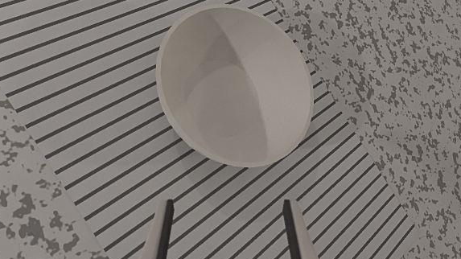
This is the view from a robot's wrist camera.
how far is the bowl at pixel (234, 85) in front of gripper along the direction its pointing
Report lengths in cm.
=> The bowl at pixel (234, 85): 14 cm.
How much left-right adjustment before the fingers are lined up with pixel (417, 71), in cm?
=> About 21 cm right, I think.
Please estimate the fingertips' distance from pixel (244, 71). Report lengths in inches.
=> It's 6 in.
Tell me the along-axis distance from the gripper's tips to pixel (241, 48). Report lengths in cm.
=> 16 cm along the approach axis.
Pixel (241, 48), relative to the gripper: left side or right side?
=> Confirmed: right.
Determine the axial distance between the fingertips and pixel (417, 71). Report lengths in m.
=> 0.24 m more.
